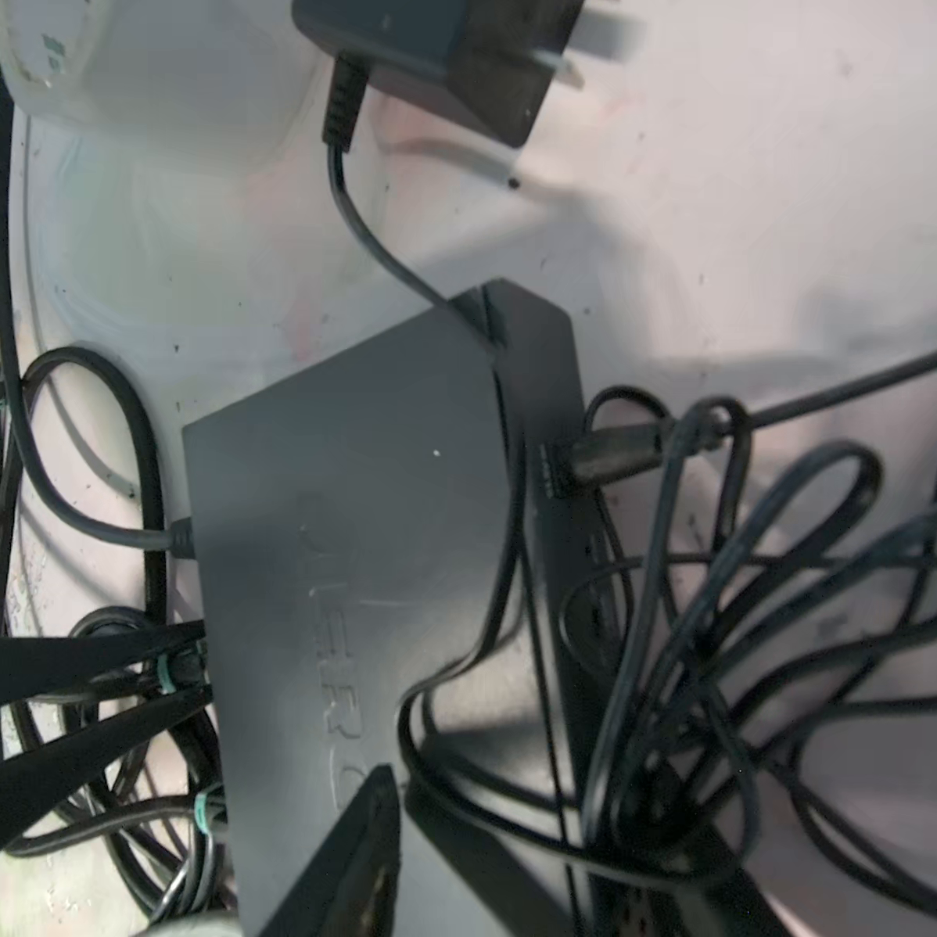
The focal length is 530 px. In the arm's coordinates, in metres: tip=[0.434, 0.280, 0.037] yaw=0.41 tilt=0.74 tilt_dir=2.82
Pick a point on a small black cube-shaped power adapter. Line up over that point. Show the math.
Small black cube-shaped power adapter: at (445, 55)
Spot straight below the gripper: (504, 791)
Error right in the image ≈ -0.003 m
Error up in the image ≈ 0.117 m
Image right, in the arm's axes = (cos(yaw), sin(yaw)) = (cos(0.41), sin(0.41)) = (0.917, 0.399)
Image up, in the arm's axes = (-sin(yaw), cos(yaw)) = (-0.399, 0.917)
Move = error right × image right + error up × image up = -0.003 × (0.917, 0.399) + 0.117 × (-0.399, 0.917) = (-0.049, 0.106) m
New position = tip + move = (0.434, 0.280) + (-0.049, 0.106) = (0.385, 0.386) m
Length of the move = √((-0.049)² + 0.106²) = 0.117 m
Lined up before the move (within 0.02 m)? 0.117 ≥ 0.02, so no
